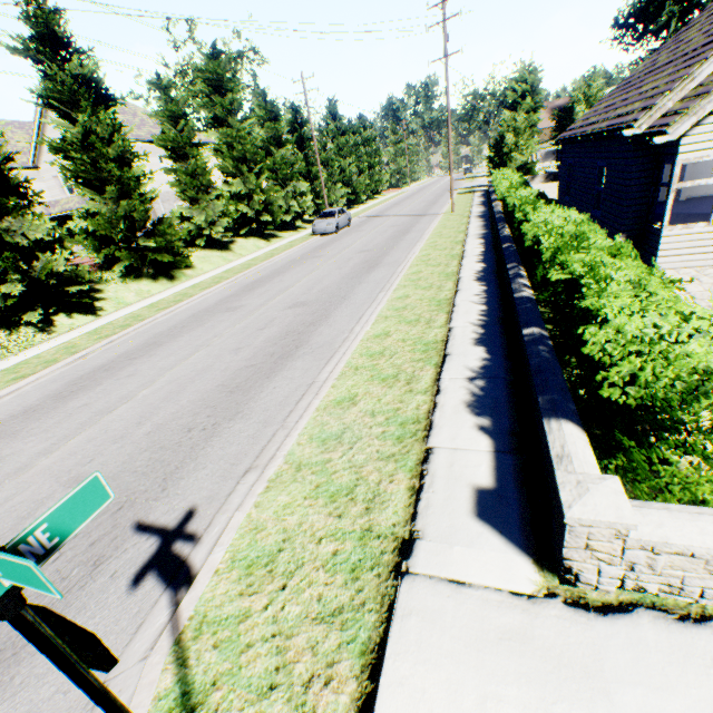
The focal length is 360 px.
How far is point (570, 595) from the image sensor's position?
292 centimetres

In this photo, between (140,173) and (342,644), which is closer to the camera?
(342,644)

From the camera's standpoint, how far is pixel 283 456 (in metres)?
5.07

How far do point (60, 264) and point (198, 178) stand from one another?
11.6 m

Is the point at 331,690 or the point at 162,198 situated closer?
the point at 331,690

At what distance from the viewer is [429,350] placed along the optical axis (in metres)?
7.21

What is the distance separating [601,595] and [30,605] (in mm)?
3711

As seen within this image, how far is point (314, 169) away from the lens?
34688mm

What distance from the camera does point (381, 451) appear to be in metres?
4.81

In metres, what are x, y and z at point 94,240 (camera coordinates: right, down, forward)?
(-12.63, -5.60, 17.16)

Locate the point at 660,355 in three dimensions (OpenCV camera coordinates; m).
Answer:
(2.45, 0.00, 2.88)

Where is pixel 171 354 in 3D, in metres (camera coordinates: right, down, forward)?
(-5.09, -0.05, 9.77)

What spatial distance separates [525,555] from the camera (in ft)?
10.8

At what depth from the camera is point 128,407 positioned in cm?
743

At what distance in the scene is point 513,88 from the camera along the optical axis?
2128 inches

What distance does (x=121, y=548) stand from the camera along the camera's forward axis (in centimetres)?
424

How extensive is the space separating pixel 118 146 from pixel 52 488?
16.6m

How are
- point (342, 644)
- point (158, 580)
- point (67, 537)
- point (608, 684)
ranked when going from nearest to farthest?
point (67, 537), point (608, 684), point (342, 644), point (158, 580)

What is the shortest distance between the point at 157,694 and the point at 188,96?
55.8 metres

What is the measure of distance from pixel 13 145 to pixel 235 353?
35429mm

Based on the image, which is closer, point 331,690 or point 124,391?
point 331,690

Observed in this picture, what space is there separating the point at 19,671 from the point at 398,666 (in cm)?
340

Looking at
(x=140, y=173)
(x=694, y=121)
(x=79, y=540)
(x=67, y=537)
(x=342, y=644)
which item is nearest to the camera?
(x=67, y=537)
